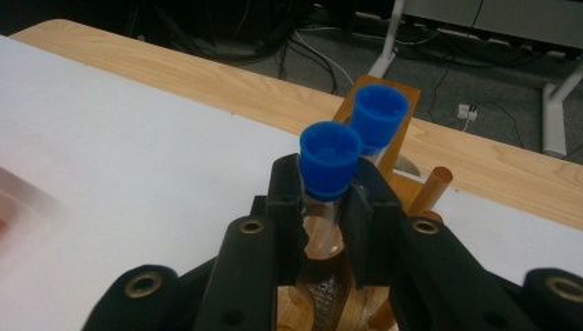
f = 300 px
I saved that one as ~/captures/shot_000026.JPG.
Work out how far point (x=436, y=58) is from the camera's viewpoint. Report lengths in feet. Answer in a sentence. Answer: It's roughly 5.2 feet from the lens.
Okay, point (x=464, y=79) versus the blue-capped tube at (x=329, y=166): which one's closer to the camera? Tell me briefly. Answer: The blue-capped tube at (x=329, y=166), I think.
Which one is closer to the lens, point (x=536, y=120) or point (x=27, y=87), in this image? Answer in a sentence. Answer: I'd say point (x=27, y=87).
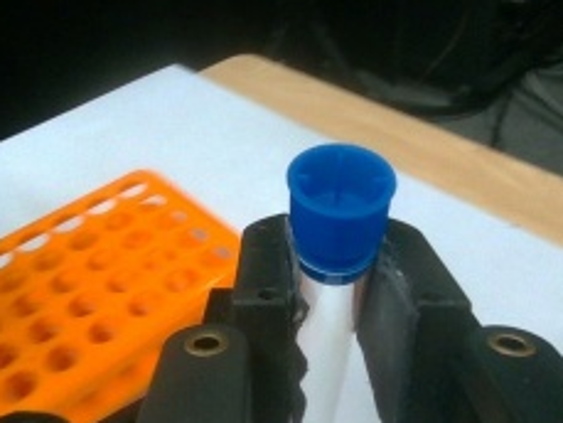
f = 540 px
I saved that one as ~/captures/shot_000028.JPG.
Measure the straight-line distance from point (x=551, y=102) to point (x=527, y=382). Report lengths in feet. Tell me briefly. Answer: Looks like 5.9 feet.
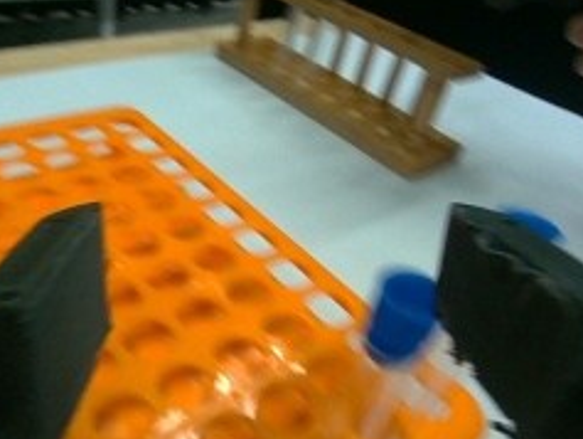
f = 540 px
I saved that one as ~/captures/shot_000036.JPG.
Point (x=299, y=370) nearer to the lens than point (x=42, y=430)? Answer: No.
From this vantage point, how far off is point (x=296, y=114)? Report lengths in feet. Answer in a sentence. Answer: I'd estimate 1.5 feet.
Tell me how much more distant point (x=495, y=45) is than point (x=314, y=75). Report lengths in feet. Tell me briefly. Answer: 1.6 feet farther.
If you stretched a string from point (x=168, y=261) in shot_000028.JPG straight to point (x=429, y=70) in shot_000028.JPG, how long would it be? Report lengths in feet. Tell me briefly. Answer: Approximately 4.5 feet.
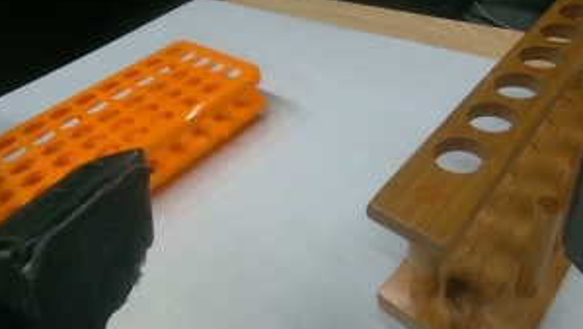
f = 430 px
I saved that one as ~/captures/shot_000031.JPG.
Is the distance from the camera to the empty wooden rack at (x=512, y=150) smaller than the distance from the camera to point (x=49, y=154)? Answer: Yes.
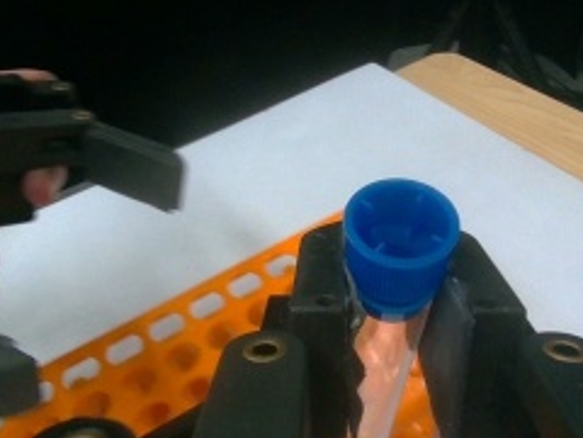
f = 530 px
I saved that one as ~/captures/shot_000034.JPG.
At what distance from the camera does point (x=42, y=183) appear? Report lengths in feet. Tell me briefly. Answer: Roughly 0.7 feet.
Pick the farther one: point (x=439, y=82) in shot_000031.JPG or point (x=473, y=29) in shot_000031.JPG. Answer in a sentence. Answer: The more distant is point (x=473, y=29) in shot_000031.JPG.
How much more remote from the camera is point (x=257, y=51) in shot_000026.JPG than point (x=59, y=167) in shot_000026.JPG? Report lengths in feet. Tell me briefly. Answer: About 4.3 feet further away.
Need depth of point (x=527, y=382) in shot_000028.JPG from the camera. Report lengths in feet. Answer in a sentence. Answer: The camera is 0.2 feet from point (x=527, y=382) in shot_000028.JPG.
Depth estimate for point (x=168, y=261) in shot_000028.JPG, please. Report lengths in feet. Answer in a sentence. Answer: It's roughly 1.0 feet from the lens.
